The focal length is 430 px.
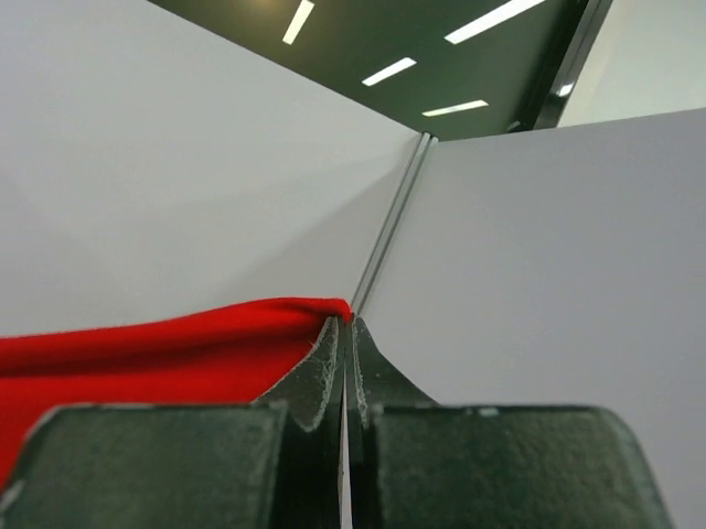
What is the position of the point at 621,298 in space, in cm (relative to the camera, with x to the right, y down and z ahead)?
(25.3, 3.0, 39.9)

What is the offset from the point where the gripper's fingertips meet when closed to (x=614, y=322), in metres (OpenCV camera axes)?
(0.247, 0.032, 0.249)

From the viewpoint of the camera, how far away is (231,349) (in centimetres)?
17.2

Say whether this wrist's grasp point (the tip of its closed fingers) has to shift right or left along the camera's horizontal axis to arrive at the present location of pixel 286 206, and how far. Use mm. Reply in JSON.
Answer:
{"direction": "left", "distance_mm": 124}

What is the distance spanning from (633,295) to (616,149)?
0.17 meters

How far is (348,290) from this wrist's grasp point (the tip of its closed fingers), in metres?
0.77

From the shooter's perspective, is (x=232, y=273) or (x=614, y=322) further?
(x=232, y=273)

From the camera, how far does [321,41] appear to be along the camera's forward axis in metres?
0.93

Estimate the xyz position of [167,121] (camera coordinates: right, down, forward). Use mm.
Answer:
(-322, -252, 750)

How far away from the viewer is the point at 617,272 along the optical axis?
41.1 centimetres

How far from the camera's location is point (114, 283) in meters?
0.79

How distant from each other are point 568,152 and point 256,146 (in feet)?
1.74

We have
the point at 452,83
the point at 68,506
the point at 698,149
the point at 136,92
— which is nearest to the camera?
the point at 68,506

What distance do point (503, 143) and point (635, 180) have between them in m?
0.25

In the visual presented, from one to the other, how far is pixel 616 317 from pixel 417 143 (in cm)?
57.3

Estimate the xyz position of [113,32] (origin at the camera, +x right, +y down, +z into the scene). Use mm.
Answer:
(-389, -382, 698)

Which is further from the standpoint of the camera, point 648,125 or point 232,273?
point 232,273

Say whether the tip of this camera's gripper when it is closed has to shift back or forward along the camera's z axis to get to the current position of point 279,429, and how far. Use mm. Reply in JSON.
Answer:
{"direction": "back", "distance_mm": 112}

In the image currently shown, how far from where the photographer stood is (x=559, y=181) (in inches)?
20.25

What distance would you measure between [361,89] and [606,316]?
76.6 cm

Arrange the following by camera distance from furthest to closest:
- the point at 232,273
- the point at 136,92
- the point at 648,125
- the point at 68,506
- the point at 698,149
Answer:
1. the point at 232,273
2. the point at 136,92
3. the point at 648,125
4. the point at 698,149
5. the point at 68,506

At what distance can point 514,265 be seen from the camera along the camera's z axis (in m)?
0.54

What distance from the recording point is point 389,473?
33 millimetres

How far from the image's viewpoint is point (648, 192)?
0.41m

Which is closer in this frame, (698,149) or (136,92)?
(698,149)

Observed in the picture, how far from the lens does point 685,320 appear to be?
34.3 cm

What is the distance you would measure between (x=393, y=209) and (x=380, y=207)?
2.8cm
